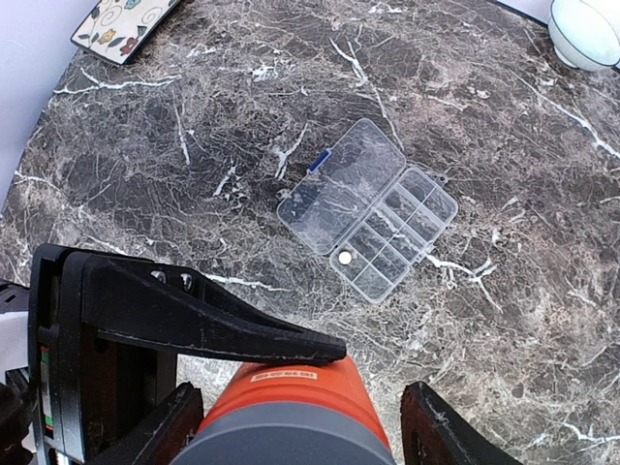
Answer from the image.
How far into the scene is point (x=505, y=297), counting from the camera (centimeters)? Roughly is fine.
Answer:
It's about 29 cm away.
camera to point (x=452, y=84) distance pls
In centimeters, please. Roughly is fine.
Answer:
Roughly 33 cm.
Camera distance of point (x=302, y=23) (centimeters)? Roughly is fine.
Answer:
Estimated at 37 cm.
Distance of point (x=299, y=201) from the lens (centimeters)? Roughly is fine.
Answer:
Maybe 34 cm.
What is the depth value of point (x=155, y=244) (centimeters)? Roughly is fine.
Answer:
36 cm or so.
Depth to point (x=489, y=13), please. In centimeters, please. Roughly is fine.
Answer:
33 cm from the camera.
What is the distance between the camera and point (x=166, y=200) (centimeters)? Roughly is fine.
Answer:
About 37 cm.
Point (x=155, y=244) and point (x=299, y=201): distance (centimeters)? Roughly is fine.
Answer:
Somewhere around 18 cm.
